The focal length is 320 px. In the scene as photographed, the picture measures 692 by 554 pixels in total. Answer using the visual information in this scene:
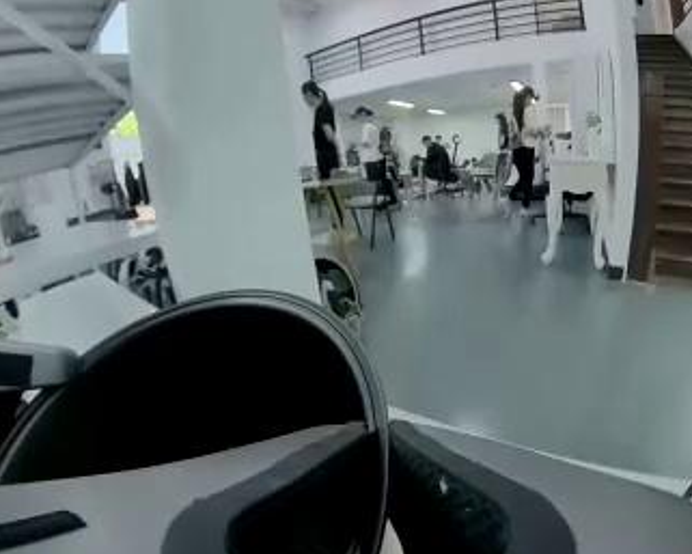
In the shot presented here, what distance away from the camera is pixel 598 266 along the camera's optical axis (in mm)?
1874

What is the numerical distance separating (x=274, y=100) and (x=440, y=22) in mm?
5974

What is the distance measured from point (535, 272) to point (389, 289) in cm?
104.7

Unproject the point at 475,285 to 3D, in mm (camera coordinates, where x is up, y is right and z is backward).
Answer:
(-60, 852, -2034)

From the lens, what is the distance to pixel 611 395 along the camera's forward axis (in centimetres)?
98.5

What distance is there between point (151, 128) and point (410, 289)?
1.81 metres

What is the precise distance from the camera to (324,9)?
5422 millimetres

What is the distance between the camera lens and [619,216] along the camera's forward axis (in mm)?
1588

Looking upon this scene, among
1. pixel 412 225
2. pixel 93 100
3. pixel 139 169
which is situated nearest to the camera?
pixel 93 100

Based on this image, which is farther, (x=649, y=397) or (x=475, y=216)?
(x=475, y=216)

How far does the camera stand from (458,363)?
1.37m

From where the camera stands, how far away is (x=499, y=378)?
123.3cm

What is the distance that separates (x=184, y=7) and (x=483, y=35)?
19.367 feet

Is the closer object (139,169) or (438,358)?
(438,358)

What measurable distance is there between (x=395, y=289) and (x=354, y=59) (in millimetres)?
5611

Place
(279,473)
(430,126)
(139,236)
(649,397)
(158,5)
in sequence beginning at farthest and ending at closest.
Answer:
(430,126)
(649,397)
(139,236)
(158,5)
(279,473)

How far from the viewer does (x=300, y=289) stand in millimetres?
727

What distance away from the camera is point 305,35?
5.89 metres

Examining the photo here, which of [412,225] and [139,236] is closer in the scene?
[139,236]

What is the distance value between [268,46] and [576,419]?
1431 mm

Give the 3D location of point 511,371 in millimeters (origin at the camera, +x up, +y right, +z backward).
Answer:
(-410, 699, -1247)

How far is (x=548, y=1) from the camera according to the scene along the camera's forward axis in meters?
3.53

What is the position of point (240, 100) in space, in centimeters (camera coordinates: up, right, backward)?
(32.1, -19.8, -54.1)
